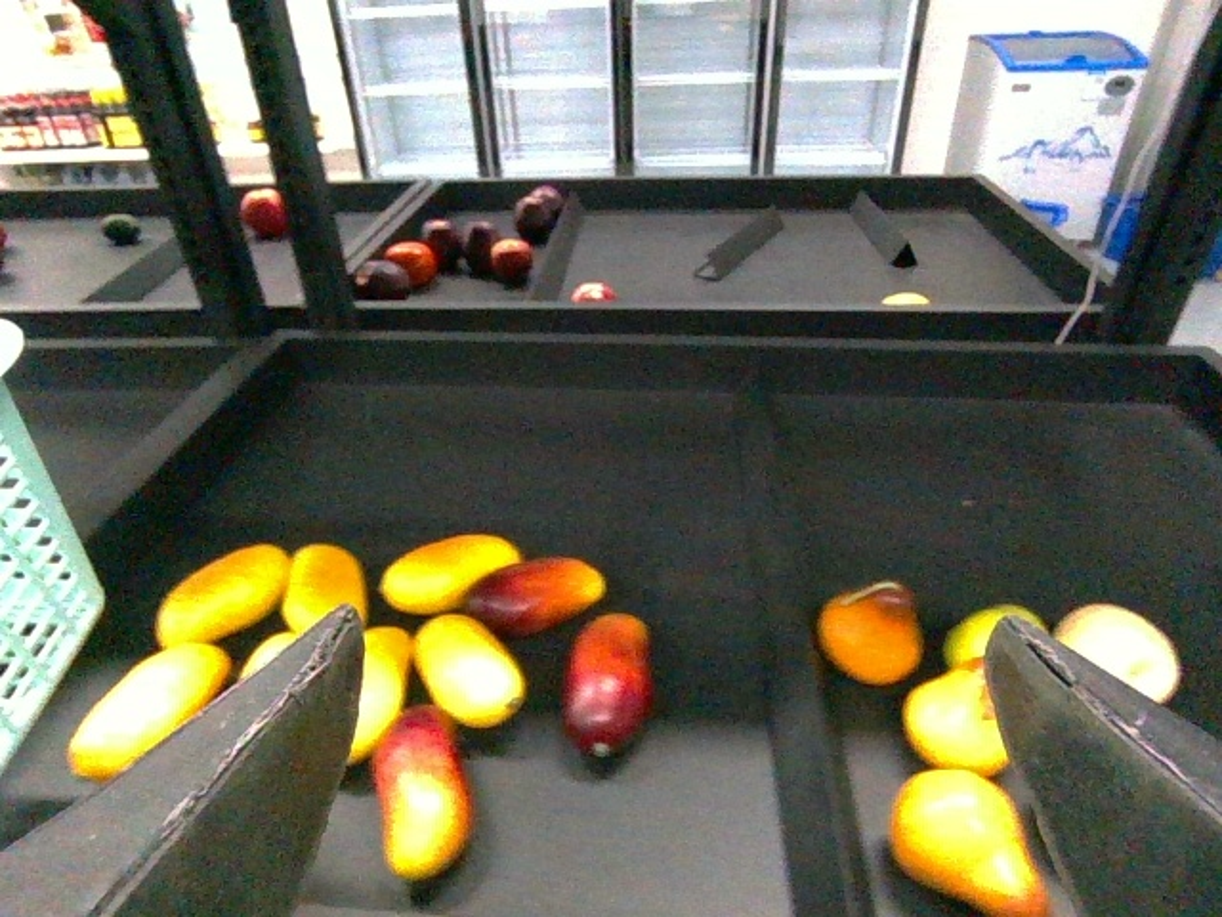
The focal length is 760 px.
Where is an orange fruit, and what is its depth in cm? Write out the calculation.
Pixel: (867, 631)
Opposite edges: (819, 648), (919, 625)
Size in pixels = sqrt((919 - 819)^2 + (648 - 625)^2) = 103 px
Actual size ≈ 8.0 cm
Distance = focal length * actual size / size in pixels = 760 * 8.0 / 103 = 59.0 cm
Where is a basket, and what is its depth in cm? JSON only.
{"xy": [48, 581], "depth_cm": 45.5}
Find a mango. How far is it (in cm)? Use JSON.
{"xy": [176, 682], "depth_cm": 54.2}
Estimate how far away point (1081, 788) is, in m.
0.082
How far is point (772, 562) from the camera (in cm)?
67.5
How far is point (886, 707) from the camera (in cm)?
56.5
